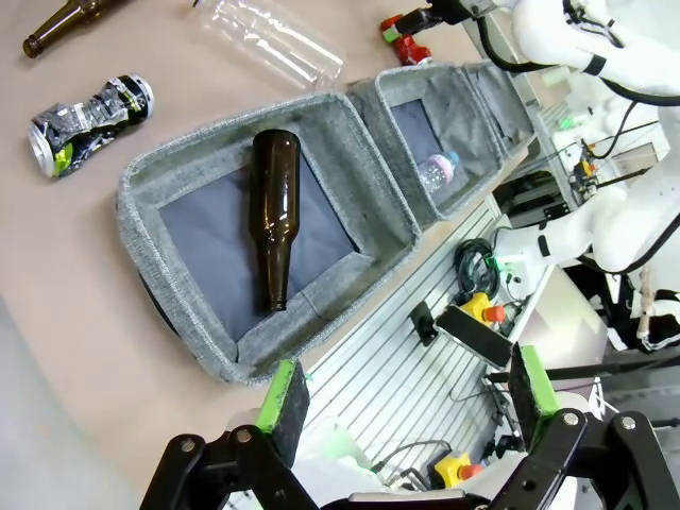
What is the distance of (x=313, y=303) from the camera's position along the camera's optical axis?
43.9 centimetres

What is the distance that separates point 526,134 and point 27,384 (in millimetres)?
1089

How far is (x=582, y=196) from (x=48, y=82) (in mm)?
2166

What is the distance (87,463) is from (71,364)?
95 millimetres

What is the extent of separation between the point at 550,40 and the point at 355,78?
0.323 metres

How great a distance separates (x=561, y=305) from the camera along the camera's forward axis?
108.1 cm

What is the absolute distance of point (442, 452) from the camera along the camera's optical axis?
2.439 ft

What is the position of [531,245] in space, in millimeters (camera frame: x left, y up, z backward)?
(-494, 38, -912)

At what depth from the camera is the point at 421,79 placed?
0.631 meters

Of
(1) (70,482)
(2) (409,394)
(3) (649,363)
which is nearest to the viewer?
(1) (70,482)

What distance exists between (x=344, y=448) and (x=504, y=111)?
88.3cm

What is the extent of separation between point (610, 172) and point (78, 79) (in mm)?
2685

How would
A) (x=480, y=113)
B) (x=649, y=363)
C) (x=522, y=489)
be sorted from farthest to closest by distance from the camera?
(x=480, y=113), (x=649, y=363), (x=522, y=489)

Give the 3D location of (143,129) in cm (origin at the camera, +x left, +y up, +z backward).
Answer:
(21.1, 14.2, -36.1)

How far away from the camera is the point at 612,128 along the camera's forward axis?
162.6 cm

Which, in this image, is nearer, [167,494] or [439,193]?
[167,494]

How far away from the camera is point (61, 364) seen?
0.897 feet

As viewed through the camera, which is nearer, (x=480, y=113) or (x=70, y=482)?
(x=70, y=482)

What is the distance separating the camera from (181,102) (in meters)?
0.392

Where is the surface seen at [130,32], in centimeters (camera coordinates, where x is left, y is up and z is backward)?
(25.4, 27.6, -35.7)

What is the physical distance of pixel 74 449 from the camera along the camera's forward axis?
26.2 centimetres

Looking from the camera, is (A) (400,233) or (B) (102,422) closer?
(B) (102,422)

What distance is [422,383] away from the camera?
29.46 inches
